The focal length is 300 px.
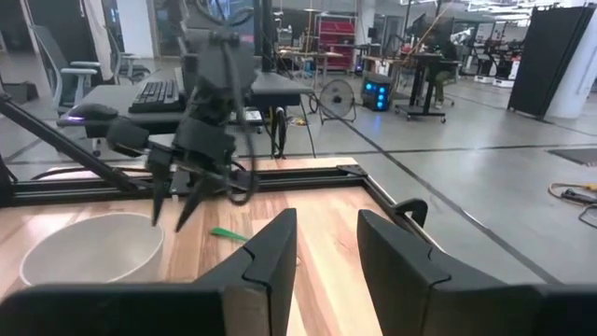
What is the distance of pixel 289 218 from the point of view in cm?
9.6

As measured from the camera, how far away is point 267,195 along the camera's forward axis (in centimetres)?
66.0

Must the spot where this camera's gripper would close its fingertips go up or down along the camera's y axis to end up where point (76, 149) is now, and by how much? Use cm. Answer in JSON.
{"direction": "up", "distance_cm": 5.5}

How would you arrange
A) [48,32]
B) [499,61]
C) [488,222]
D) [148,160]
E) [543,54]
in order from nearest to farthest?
[148,160] < [488,222] < [48,32] < [543,54] < [499,61]

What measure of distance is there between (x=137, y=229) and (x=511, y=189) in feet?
9.825

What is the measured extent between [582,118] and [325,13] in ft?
15.348

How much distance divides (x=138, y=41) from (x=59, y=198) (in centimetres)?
472.7

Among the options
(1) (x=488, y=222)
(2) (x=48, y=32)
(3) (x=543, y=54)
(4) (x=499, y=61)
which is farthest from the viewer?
(4) (x=499, y=61)

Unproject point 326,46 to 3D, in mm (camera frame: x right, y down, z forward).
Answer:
(451, -2034, 5021)

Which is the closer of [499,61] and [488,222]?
[488,222]

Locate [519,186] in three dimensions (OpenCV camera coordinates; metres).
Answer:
(1.960, 0.149, 2.686)

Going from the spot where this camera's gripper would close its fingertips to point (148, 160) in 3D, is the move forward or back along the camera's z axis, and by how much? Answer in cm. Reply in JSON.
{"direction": "forward", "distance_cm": 23.5}

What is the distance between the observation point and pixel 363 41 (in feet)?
16.388

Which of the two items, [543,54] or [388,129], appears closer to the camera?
[388,129]

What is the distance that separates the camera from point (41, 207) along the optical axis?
568 mm

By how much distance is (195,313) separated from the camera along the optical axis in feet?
0.120

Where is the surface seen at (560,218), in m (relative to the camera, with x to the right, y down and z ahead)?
(1.935, 0.365, 2.233)

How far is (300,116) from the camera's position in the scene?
4269 millimetres

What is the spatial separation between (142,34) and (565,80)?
636.1 cm

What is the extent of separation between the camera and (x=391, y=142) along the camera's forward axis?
3.566m

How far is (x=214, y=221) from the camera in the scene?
1.829ft

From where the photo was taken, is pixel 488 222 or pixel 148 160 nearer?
pixel 148 160

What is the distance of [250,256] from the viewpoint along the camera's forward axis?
0.070m

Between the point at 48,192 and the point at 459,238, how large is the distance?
6.969 feet

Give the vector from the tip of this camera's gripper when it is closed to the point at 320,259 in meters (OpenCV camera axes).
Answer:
(0.024, 0.123, 0.374)

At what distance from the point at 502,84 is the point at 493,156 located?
3.013 metres

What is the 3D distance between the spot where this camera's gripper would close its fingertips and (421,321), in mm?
50
